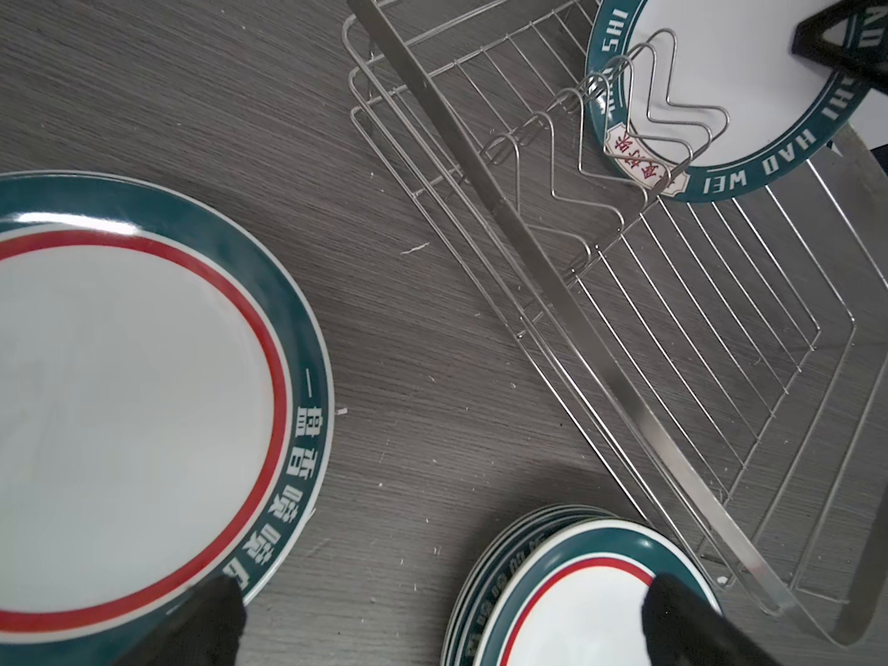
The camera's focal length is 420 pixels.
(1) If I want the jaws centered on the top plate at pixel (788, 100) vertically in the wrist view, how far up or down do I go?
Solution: In the tool frame, the up-or-down offset from the tool line to the top plate at pixel (788, 100) is 11 centimetres up.
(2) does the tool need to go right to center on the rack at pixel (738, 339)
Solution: yes
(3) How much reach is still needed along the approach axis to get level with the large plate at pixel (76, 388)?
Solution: Projected onto the approach axis, the distance from the fingertips to the large plate at pixel (76, 388) comes to 10 centimetres.
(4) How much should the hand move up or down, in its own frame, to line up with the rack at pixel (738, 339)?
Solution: The up/down offset of the rack at pixel (738, 339) from the tool axis, in the gripper's own frame, is 7 centimetres down.
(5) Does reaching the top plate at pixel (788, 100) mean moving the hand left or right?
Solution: Measured against the claw, the top plate at pixel (788, 100) lies right.
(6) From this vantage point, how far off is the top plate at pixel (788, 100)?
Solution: Along the camera's viewing axis, the top plate at pixel (788, 100) is 29 centimetres out.
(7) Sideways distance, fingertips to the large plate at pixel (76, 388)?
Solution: Lining my fingers up with the large plate at pixel (76, 388) takes a sideways move of 16 centimetres left.
